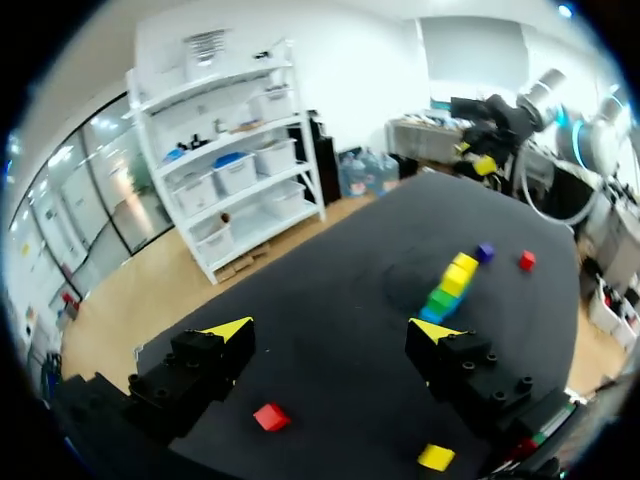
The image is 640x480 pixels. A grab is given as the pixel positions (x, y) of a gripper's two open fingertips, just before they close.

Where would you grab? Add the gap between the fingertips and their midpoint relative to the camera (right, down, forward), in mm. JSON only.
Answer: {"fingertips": [[471, 258], [495, 255]], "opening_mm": 72, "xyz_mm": [341, 27, 374]}

